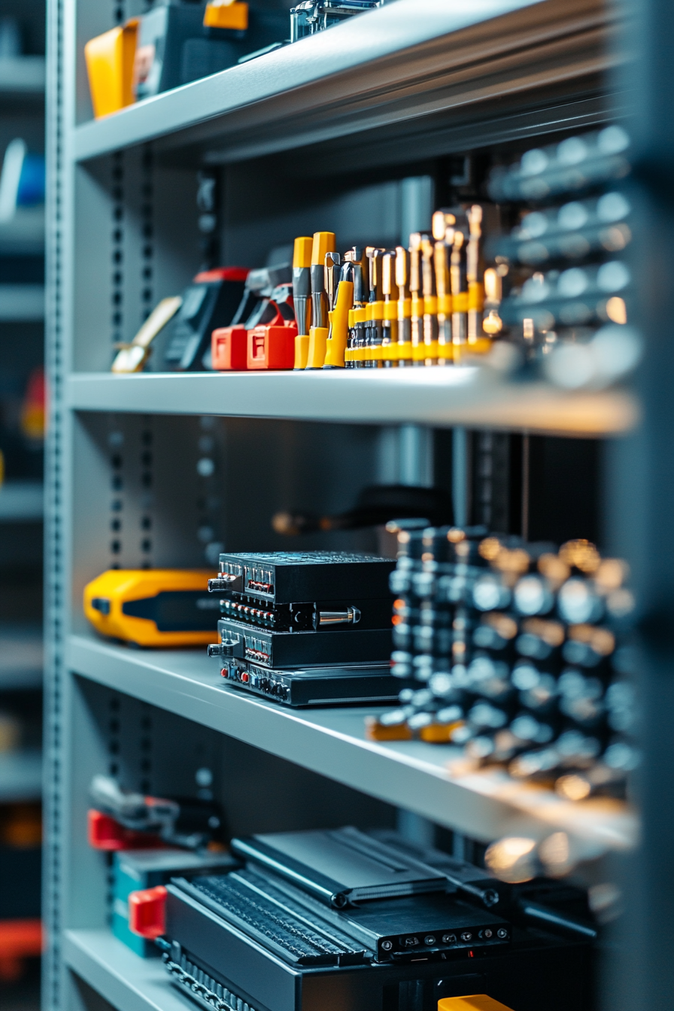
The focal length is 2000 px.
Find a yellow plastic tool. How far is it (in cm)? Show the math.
Position in the image: (318, 300)
Opposite edges: (315, 368), (323, 232)
Size in the image = sqrt((323 - 315)^2 + (368 - 232)^2) = 136 px
Real size ≈ 15.5 cm
Depth = focal length * real size / size in the image = 2000 * 15.5 / 136 = 227.9 cm
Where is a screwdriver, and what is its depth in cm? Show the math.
Position in the image: (443, 281)
Opposite edges: (441, 211), (444, 364)
Size in the image = sqrt((444 - 441)^2 + (364 - 211)^2) = 153 px
Real size ≈ 15.4 cm
Depth = focal length * real size / size in the image = 2000 * 15.4 / 153 = 201.3 cm
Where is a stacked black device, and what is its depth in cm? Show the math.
Position in the image: (305, 626)
Opposite edges: (208, 587), (390, 648)
Size in the image = sqrt((390 - 208)^2 + (648 - 587)^2) = 192 px
Real size ≈ 22.1 cm
Depth = focal length * real size / size in the image = 2000 * 22.1 / 192 = 230.2 cm
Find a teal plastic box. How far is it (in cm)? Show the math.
Position in the image: (150, 876)
Opposite edges: (112, 917), (226, 854)
Size in the image = sqrt((226 - 112)^2 + (917 - 854)^2) = 130 px
Real size ≈ 18.2 cm
Depth = focal length * real size / size in the image = 2000 * 18.2 / 130 = 280.0 cm
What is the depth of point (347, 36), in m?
2.04
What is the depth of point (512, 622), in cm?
180.1
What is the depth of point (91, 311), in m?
2.86
